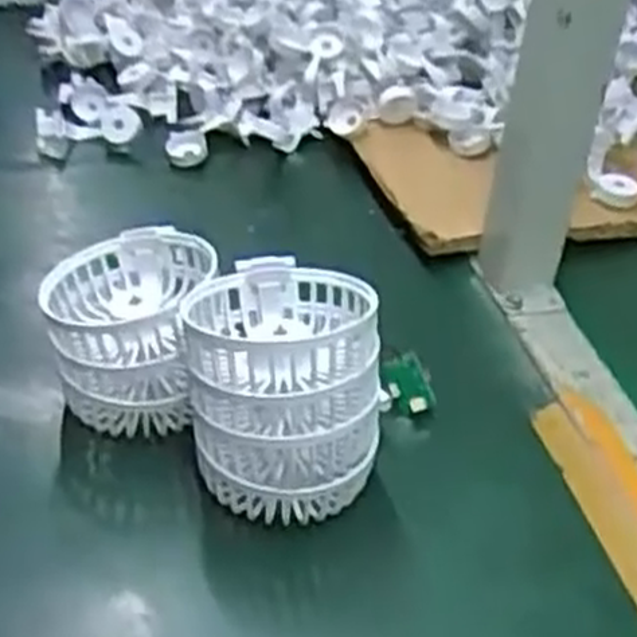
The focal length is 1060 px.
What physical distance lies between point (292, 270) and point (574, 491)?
0.591 ft

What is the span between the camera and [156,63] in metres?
0.811

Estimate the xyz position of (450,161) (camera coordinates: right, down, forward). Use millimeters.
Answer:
(93, -110, 743)

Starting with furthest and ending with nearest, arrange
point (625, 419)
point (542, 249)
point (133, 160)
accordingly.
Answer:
point (133, 160)
point (542, 249)
point (625, 419)

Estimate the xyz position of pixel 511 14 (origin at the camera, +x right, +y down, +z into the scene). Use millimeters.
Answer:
(146, -230, 804)

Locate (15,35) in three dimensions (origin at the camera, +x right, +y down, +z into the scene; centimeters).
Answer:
(-24.6, -22.9, 85.6)

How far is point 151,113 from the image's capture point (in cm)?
77.9

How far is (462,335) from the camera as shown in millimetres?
641

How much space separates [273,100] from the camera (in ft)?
2.586

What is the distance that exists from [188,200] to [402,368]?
232 millimetres

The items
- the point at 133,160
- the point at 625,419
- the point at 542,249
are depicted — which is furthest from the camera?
the point at 133,160

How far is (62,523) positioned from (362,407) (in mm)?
161

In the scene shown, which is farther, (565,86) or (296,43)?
(296,43)

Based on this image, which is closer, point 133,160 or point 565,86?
point 565,86

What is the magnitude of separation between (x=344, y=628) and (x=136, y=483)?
0.136 meters

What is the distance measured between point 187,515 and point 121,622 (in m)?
0.069

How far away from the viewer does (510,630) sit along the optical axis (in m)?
0.462

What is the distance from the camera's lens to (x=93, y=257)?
1.826 ft

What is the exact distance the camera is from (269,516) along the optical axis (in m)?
0.513

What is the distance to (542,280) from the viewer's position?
0.666 meters

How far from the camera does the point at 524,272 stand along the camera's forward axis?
0.671 meters

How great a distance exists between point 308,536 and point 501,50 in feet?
1.480
